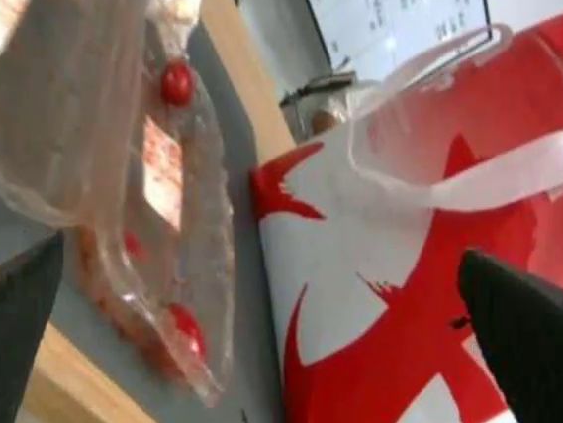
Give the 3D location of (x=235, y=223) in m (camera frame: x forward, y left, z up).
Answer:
(0.422, 0.041, -0.007)

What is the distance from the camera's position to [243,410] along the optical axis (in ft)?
1.023

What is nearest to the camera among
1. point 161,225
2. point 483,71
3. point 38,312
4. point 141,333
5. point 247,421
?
point 38,312

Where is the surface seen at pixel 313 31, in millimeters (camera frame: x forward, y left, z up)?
(3498, -208, 944)

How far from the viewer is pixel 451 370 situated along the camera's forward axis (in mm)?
327

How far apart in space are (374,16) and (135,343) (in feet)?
11.157

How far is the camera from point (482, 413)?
0.324 m

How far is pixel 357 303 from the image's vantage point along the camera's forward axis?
36.2 centimetres

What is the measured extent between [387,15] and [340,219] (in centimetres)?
321.7

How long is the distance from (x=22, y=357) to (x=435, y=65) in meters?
0.376

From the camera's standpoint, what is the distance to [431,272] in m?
0.341

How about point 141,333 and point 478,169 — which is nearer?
point 141,333

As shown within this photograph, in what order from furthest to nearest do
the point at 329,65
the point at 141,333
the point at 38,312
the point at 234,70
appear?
the point at 329,65, the point at 234,70, the point at 141,333, the point at 38,312

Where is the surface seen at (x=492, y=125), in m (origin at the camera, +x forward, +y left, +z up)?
(0.350, -0.142, 0.043)

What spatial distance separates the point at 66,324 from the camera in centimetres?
17.6

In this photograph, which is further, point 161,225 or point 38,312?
point 161,225

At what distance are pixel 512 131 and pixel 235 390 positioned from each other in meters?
0.222

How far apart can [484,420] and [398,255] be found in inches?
3.88

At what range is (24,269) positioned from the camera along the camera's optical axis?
94mm

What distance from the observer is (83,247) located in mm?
182

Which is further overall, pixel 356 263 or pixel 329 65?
pixel 329 65

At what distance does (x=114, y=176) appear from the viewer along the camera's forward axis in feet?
0.615

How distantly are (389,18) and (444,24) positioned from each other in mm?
364
